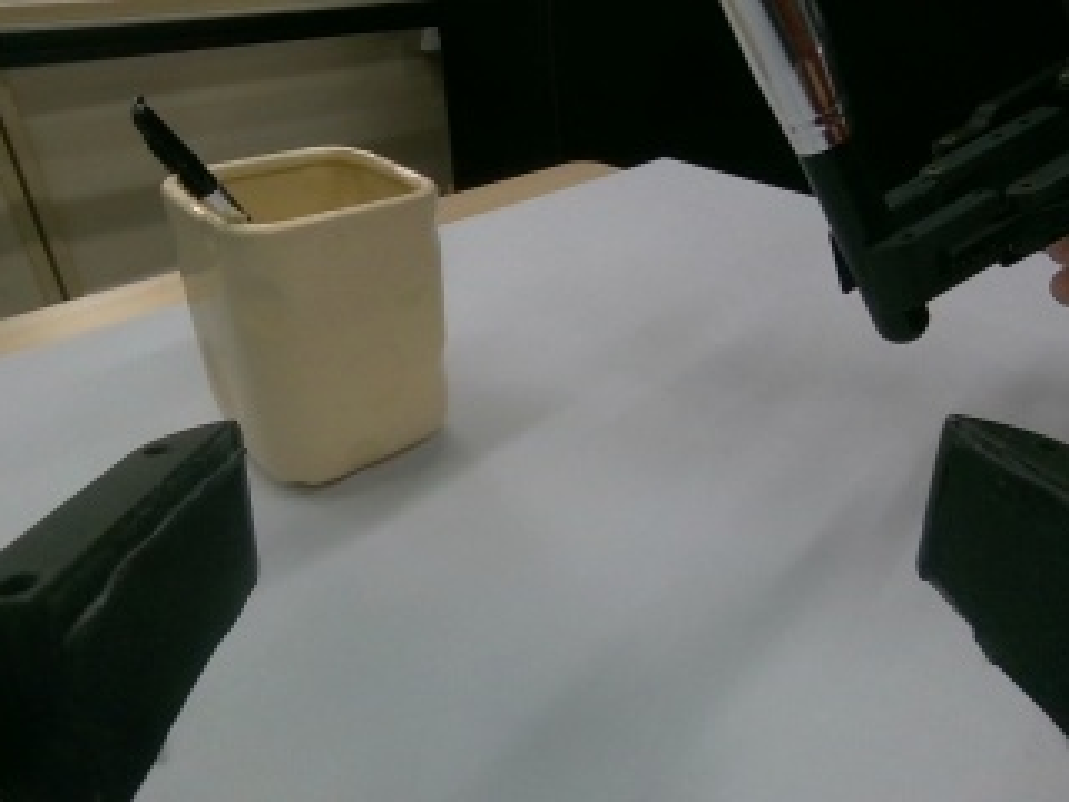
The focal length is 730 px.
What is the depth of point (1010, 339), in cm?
39.2
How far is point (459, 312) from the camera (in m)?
0.41
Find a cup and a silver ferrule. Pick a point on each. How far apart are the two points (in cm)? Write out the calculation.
Cup: at (315, 299), depth ≈ 23.9 cm
Silver ferrule: at (803, 111), depth ≈ 19.4 cm
Offset in the image plane ≈ 15.0 cm
Depth offset = 23.9 − 19.4 = 4.5 cm
Distance = √(offset in the image plane² + depth offset²) = √(15.0² + 4.5²) = 15.7 cm
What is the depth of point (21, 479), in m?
0.29
